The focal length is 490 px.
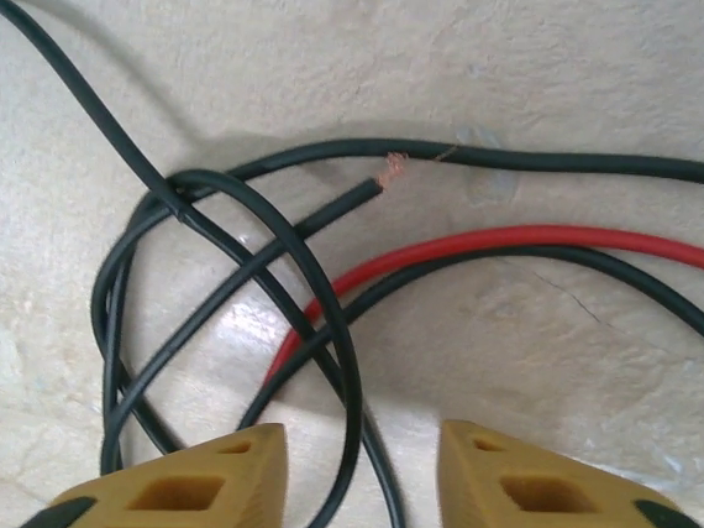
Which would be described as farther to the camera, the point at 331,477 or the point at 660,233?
the point at 331,477

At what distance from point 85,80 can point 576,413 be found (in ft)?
0.378

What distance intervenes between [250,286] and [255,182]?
2.1 cm

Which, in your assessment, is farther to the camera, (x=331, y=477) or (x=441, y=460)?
(x=331, y=477)

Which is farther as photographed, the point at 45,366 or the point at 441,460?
the point at 45,366

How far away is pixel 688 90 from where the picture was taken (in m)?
0.074

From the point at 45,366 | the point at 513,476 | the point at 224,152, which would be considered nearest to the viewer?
the point at 513,476

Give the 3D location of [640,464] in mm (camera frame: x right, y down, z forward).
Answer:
(57, 39, 93)

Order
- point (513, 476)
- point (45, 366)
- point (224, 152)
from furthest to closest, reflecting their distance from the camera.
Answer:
point (45, 366) → point (224, 152) → point (513, 476)

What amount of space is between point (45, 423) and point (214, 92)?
9.7 cm

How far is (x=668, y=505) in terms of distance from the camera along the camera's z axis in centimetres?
6.1

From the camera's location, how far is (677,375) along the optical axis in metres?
0.087

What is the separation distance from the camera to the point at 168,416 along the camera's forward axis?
0.116 metres

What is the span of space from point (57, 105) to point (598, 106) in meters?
0.102

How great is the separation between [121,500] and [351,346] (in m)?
0.044

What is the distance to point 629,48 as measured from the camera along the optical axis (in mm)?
75

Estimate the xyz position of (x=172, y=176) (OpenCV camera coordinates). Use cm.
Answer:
(-3.5, -1.7, 9.5)

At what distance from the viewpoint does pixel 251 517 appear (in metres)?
0.064

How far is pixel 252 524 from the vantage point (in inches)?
2.54

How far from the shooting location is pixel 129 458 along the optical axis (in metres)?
0.122

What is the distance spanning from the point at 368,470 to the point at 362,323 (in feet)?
0.117

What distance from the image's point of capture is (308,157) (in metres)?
0.088

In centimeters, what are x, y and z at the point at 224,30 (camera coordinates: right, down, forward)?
(-2.3, -4.2, 8.7)
